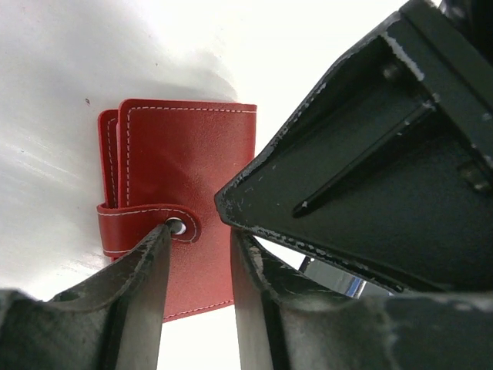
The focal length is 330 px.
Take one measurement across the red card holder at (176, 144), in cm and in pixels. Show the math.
Physical span: about 10.3 cm
Opposite edges: (170, 320), (178, 101)
Apparent span = sqrt((178 - 170)^2 + (320 - 101)^2) = 219 px
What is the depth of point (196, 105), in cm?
14.1
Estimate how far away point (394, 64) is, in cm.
8.3
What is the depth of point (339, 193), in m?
0.094
